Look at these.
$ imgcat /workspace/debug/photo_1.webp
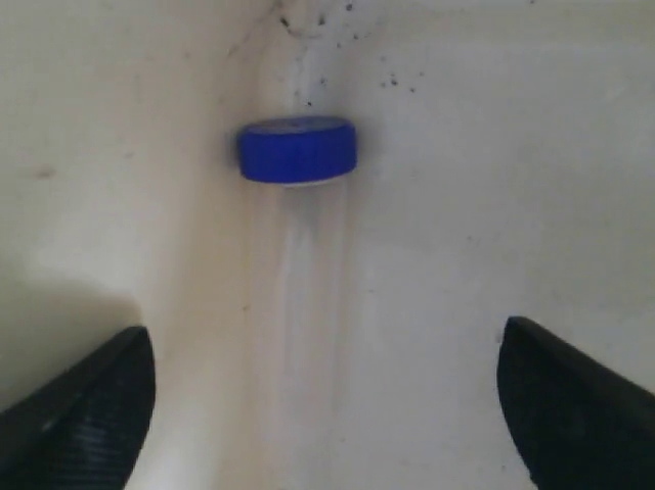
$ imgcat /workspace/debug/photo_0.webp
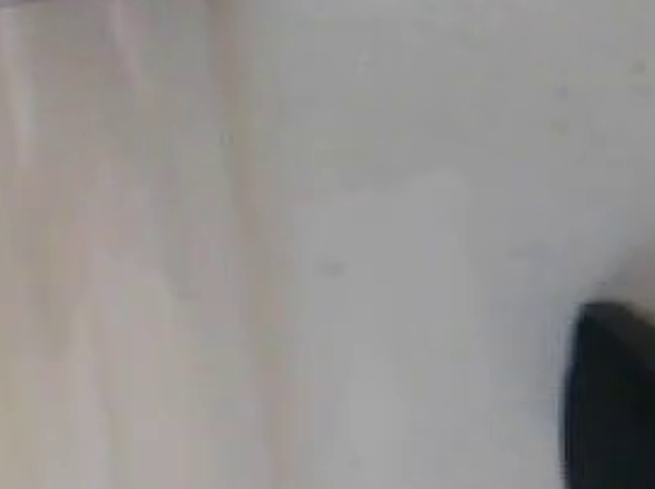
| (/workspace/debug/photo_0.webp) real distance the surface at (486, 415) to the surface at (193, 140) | 4.4 cm. |
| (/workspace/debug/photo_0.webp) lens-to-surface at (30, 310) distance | 13.9 cm. |
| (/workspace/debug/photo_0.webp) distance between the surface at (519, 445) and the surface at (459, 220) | 2.7 cm. |
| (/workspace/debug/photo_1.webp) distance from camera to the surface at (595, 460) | 7.2 cm. |
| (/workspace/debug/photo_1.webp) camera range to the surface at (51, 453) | 7.0 cm. |
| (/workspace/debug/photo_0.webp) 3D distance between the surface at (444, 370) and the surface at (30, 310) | 4.8 cm. |
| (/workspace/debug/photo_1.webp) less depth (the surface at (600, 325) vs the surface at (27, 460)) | The surface at (27, 460). |
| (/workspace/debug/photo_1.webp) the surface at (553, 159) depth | 13.0 cm. |
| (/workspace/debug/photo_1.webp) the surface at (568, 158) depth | 12.9 cm. |
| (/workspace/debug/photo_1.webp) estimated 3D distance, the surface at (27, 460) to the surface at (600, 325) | 13.2 cm. |
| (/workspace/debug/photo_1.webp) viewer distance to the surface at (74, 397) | 8.3 cm. |
